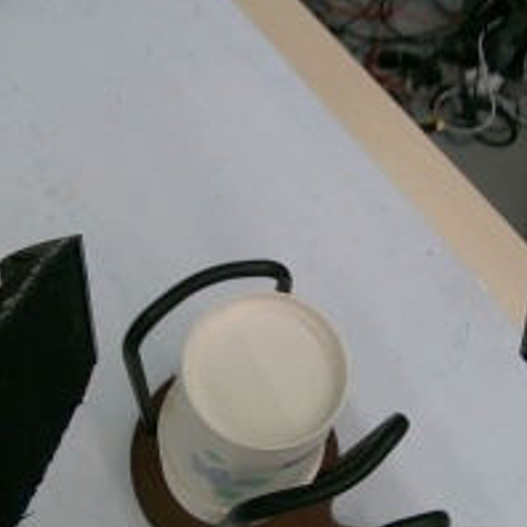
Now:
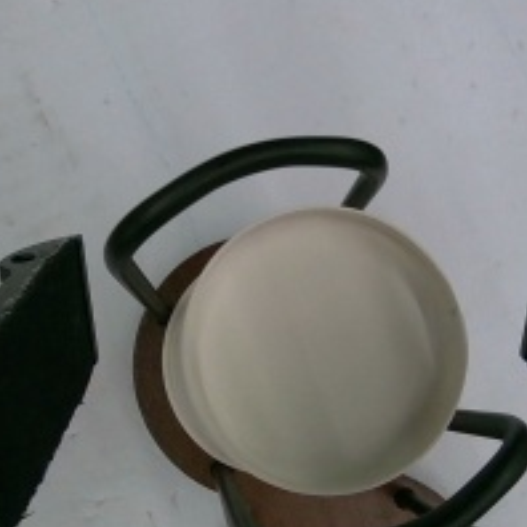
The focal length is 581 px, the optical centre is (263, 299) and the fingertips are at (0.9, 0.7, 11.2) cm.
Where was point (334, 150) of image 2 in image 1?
[257, 267]
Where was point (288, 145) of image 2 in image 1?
[229, 265]
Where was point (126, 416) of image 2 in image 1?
[128, 517]
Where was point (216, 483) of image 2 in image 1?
out of view
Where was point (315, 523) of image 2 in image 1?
out of view
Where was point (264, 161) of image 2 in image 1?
[216, 275]
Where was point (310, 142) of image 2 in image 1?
[241, 263]
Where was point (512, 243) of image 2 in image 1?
[407, 343]
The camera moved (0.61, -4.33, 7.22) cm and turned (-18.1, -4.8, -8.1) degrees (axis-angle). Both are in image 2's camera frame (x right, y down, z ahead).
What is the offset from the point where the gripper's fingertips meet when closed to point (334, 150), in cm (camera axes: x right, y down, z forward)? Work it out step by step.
Same point in image 1: (257, 267)
Lens distortion: small
With the camera's turn undone = (257, 267) rotated by (18.1, 4.8, 8.1) degrees = (326, 76)
Disparity in y = 76 - 150 = -74 px
Pixels from centre = 76 - 299 = -223 px
Depth = (focal length * move down - pixels from centre * move ahead) / disparity = (581 * (-4.33) - (-223) * 7.22) / (-74) = (-2515.73 - (-1610.06)) / (-74) = -905.67 / (-74) = 12.2 cm
Right of the camera = (x - centre x) * depth / focal length = (334 - 263) * 12.2 / 581 = 1.5 cm
Down from the camera = (y - centre y) * depth / focal length = (150 - 299) * 12.2 / 581 = -3.1 cm
From the fingertips = (right, down, depth) - fingertips = (1.5, -3.1, 12.2) - (0.9, 0.7, 11.2) = (0.6, -3.8, 1.0) cm
If I closed now, would that point be between the fingertips? no
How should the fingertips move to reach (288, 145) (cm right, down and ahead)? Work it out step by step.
Same point in image 1: (229, 265)
Lens distortion: small
With the camera's turn undone = (229, 265) rotated by (18.1, 4.8, 8.1) degrees = (296, 70)
Disparity in y = 70 - 145 = -75 px
Pixels from centre = 70 - 299 = -229 px
Depth = (focal length * move down - pixels from centre * move ahead) / disparity = (581 * (-4.33) - (-229) * 7.22) / (-75) = (-2515.73 - (-1653.38)) / (-75) = -862.35 / (-75) = 11.5 cm
Right of the camera = (x - centre x) * depth / focal length = (288 - 263) * 11.5 / 581 = 0.5 cm
Down from the camera = (y - centre y) * depth / focal length = (145 - 299) * 11.5 / 581 = -3.0 cm
From the fingertips = (right, down, depth) - fingertips = (0.5, -3.0, 11.5) - (0.9, 0.7, 11.2) = (-0.4, -3.7, 0.3) cm
If I closed now, would that point be between the fingertips? no
